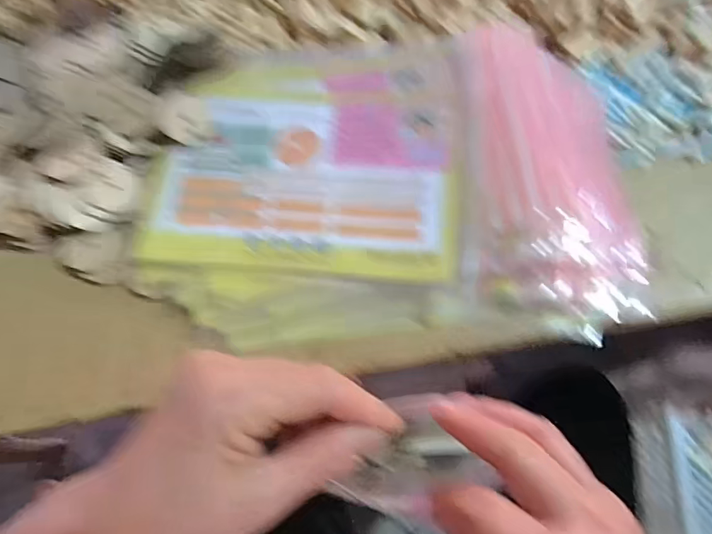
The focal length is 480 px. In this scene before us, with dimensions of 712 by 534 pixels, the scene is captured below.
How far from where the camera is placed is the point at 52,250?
0.322m

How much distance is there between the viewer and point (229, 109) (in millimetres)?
352

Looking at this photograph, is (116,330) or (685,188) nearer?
(116,330)

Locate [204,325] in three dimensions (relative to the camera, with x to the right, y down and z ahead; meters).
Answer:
(-0.097, 0.038, 0.308)

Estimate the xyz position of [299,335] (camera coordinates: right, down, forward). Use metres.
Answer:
(-0.036, 0.044, 0.311)

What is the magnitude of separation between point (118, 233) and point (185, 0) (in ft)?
0.671

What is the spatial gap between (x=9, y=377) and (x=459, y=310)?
0.286m

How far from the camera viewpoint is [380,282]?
31.4 centimetres

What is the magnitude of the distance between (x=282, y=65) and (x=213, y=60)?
0.169 ft

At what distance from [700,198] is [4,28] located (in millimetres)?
559

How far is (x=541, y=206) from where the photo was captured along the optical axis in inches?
11.46

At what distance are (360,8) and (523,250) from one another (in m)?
0.235

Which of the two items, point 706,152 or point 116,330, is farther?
point 706,152

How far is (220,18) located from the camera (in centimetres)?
38.2

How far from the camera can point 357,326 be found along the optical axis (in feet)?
1.035

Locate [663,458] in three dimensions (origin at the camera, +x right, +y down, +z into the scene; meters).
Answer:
(0.454, 0.283, 0.706)

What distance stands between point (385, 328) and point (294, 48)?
232 millimetres

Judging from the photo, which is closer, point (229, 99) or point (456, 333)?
point (456, 333)

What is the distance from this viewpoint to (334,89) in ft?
1.174

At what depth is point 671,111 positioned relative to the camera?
374 mm

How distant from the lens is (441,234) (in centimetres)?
30.9
